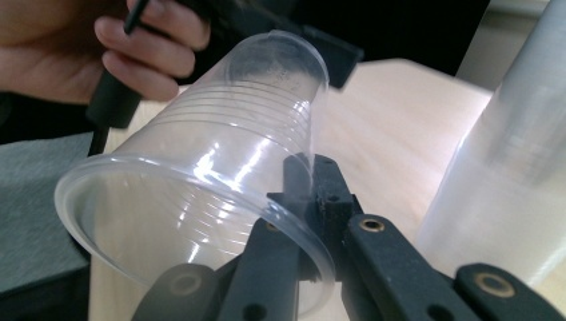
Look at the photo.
1. Estimate the real-world distance between the spot at pixel (538, 147) and the spot at pixel (83, 216). Measure in centimeters. Reply in plain English.
I'd say 18.7 cm.
2. Need depth of the spot at pixel (446, 125) from the camera. Measure in centimeters. Reply in plain English.
I'd estimate 39.2 cm.
3. From the camera, how far is the spot at pixel (40, 236)? Measure in centimeters. Reply in plain English.
Roughly 109.8 cm from the viewpoint.
4. Need to know how much deeper the spot at pixel (538, 147) is than the spot at pixel (83, 216). Measure in centimeters. Reply in plain English.
My estimate is 3.6 cm.
